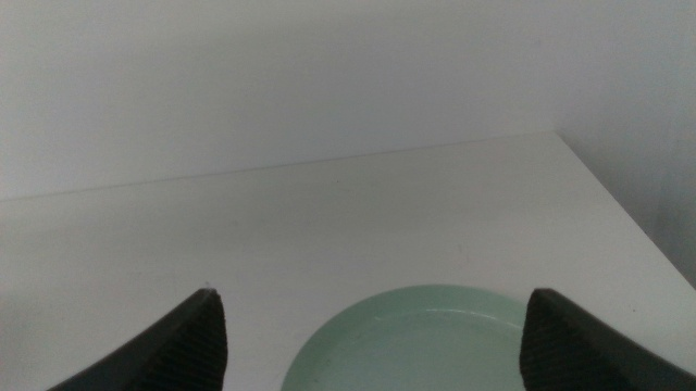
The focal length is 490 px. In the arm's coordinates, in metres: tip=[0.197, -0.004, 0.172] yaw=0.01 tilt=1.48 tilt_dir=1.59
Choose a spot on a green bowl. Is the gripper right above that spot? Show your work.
Green bowl: at (429, 337)
Going straight down, the gripper lands: below the image
Error right in the image ≈ 0.026 m
Error up in the image ≈ 0.175 m
Image right, in the arm's axes = (cos(yaw), sin(yaw)) = (cos(0.01), sin(0.01)) = (1.000, 0.010)
Image up, in the arm's axes = (-sin(yaw), cos(yaw)) = (-0.010, 1.000)
Move = error right × image right + error up × image up = 0.026 × (1.000, 0.010) + 0.175 × (-0.010, 1.000) = (0.024, 0.175) m
New position = tip + move = (0.197, -0.004) + (0.024, 0.175) = (0.221, 0.171) m
Distance to move = √(0.024² + 0.175²) = 0.177 m
Lined up (within 0.02 m)? 0.177 ≥ 0.02, so no
